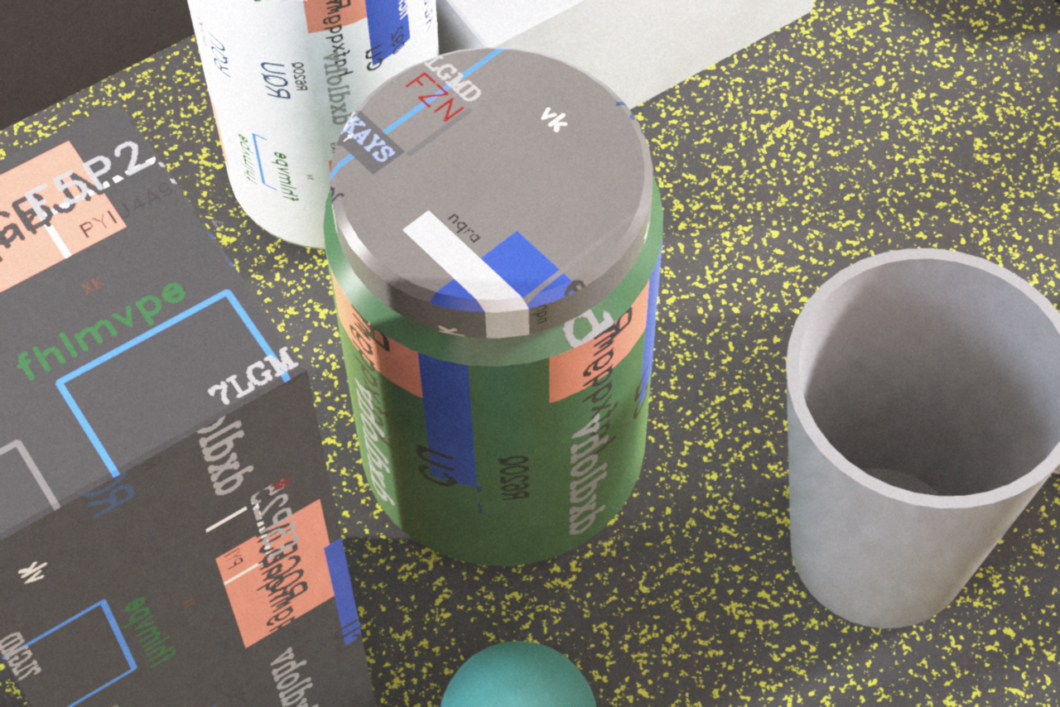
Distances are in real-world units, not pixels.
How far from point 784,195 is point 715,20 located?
0.06 m

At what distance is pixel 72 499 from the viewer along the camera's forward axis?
0.35 meters

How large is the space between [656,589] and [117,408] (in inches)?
9.00

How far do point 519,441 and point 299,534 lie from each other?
0.299ft

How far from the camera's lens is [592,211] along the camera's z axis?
45.9 cm

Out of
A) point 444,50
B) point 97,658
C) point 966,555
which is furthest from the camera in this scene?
point 444,50

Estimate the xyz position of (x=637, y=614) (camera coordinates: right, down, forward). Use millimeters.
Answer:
(29, 70, 554)

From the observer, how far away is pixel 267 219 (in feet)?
1.99

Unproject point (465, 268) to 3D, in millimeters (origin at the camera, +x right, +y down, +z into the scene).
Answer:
(-14, -19, 451)

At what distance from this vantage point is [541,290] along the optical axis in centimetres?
44.9

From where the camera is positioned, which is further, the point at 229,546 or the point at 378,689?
the point at 378,689

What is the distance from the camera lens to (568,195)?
1.512 ft

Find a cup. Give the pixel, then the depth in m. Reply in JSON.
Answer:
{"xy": [917, 418], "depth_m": 0.550}

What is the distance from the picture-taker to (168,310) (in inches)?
14.71

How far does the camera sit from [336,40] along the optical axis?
52.8 centimetres

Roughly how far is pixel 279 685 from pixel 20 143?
0.786 ft

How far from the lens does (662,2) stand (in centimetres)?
60.2
